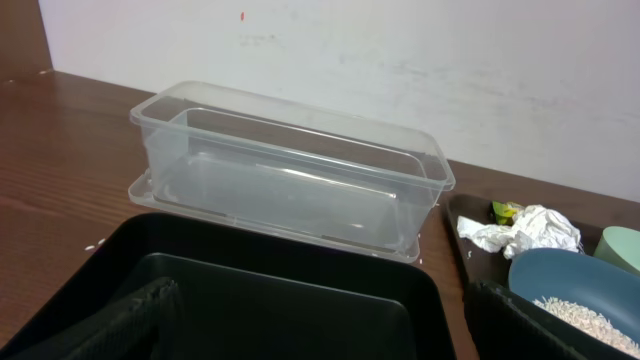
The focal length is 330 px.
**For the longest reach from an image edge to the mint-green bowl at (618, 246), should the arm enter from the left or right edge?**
left

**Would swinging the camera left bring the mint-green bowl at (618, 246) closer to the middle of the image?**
no

